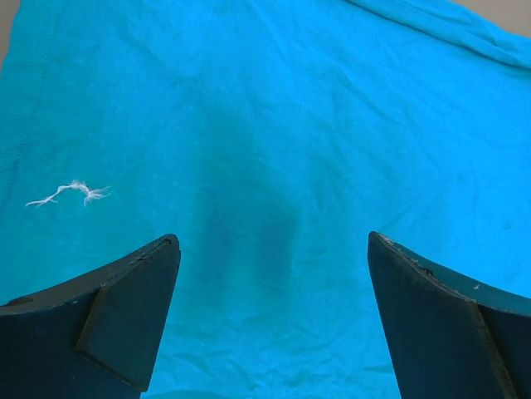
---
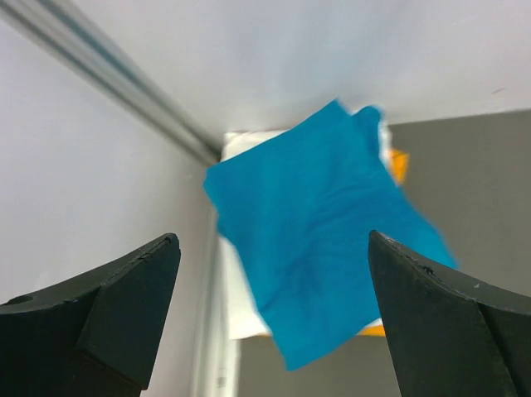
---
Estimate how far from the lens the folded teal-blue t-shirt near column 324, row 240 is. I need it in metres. 0.281 metres
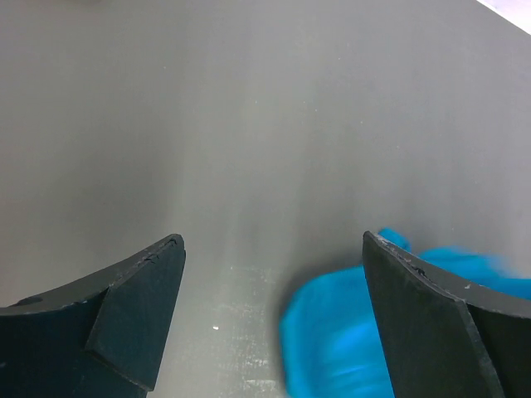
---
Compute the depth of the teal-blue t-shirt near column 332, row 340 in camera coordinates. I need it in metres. 0.261 metres
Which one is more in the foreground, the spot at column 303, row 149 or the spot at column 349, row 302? the spot at column 349, row 302
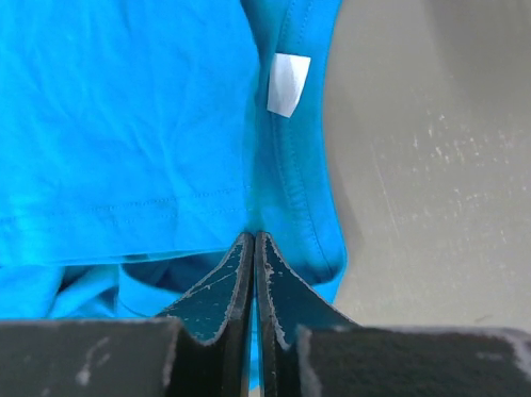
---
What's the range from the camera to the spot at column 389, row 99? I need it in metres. 0.182 metres
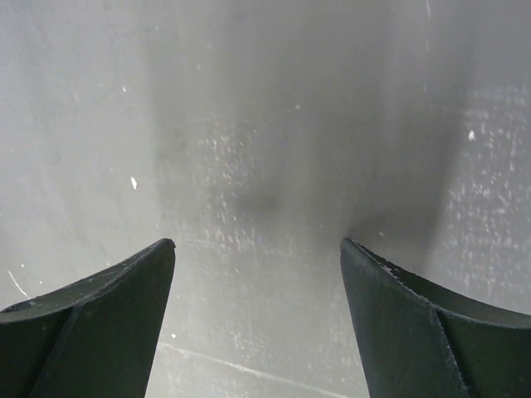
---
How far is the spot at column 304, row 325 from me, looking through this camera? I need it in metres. 0.175 metres
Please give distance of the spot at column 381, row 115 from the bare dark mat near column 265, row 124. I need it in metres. 0.050 metres
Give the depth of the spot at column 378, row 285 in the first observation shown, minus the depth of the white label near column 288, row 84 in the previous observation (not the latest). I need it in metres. -0.052 metres
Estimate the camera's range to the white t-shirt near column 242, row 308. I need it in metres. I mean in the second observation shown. 0.319 metres
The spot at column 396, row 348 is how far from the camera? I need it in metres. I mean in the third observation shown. 0.107 metres
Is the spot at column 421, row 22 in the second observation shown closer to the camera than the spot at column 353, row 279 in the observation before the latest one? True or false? false
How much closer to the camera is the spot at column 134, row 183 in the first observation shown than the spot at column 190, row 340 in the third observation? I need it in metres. 0.069 metres
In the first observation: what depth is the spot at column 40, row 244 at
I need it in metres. 0.170 metres
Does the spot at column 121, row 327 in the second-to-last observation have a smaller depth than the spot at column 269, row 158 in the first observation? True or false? true
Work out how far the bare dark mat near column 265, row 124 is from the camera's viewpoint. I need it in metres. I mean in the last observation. 0.148 metres
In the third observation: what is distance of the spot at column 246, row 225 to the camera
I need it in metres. 0.282 metres
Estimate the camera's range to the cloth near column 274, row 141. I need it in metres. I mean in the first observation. 0.201 metres
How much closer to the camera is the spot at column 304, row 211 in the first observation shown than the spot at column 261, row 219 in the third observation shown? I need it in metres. 0.087 metres
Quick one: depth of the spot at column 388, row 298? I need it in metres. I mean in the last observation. 0.096 metres
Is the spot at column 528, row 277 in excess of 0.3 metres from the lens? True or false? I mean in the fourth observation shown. false
